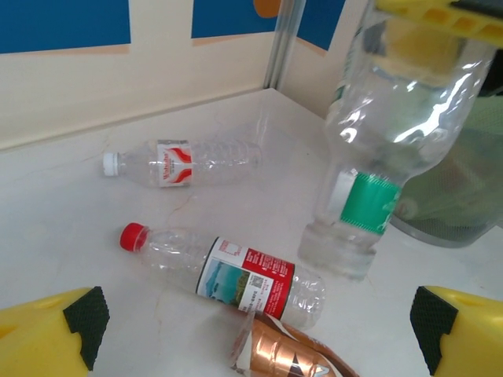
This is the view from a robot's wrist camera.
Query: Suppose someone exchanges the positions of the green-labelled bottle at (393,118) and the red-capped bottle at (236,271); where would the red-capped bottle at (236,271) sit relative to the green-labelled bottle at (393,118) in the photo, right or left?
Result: Right
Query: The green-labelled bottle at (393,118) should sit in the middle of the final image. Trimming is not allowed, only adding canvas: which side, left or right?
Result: Right
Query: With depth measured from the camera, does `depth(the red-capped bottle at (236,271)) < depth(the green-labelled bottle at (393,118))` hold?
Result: No
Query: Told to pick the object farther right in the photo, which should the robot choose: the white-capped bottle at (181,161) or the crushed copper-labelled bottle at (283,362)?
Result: The crushed copper-labelled bottle
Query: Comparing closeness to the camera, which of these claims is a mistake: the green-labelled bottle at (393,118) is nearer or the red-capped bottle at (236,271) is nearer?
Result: The red-capped bottle is nearer
